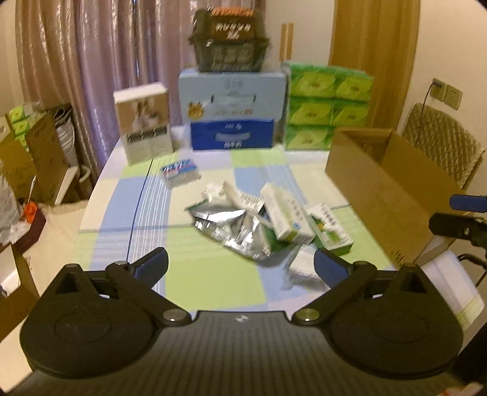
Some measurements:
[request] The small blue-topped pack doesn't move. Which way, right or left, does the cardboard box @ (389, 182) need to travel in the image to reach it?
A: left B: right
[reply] A: left
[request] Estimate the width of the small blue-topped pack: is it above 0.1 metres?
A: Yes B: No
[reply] B: No
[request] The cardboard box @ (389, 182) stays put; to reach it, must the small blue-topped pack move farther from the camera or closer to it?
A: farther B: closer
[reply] B: closer
